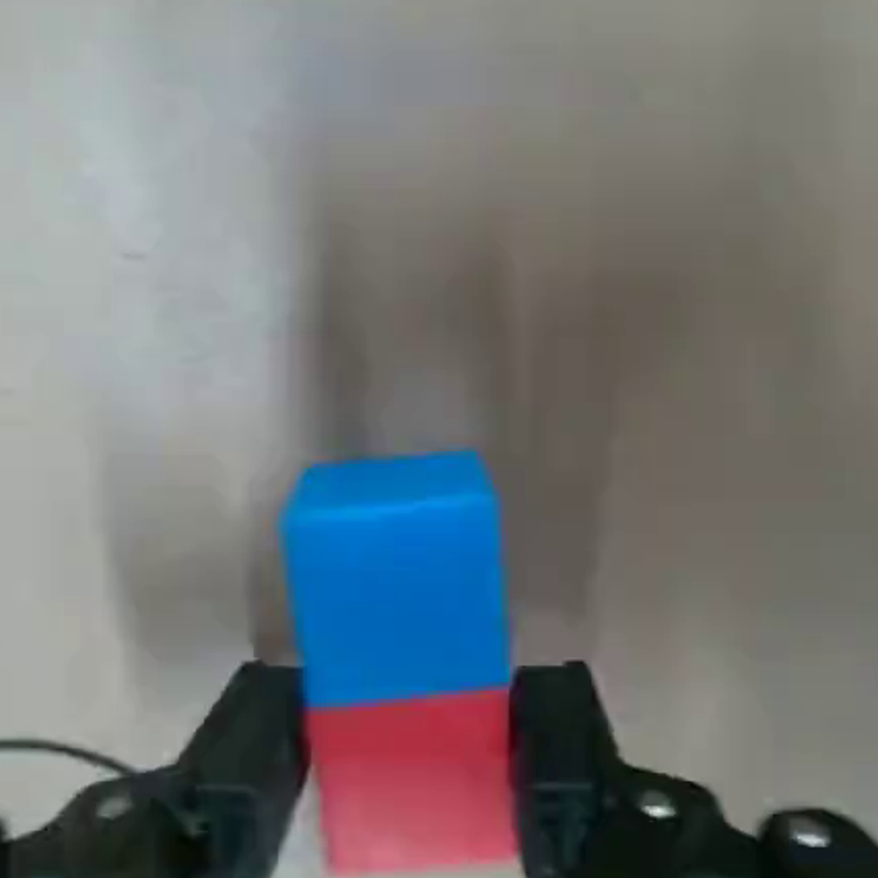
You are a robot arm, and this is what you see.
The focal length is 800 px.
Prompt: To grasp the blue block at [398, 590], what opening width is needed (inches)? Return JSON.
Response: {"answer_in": 1.4}

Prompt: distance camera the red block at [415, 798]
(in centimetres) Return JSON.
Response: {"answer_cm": 13.8}

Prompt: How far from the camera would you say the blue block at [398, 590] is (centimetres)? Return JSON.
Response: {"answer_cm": 13.1}

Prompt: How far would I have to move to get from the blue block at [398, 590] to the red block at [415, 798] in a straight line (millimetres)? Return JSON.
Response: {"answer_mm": 38}

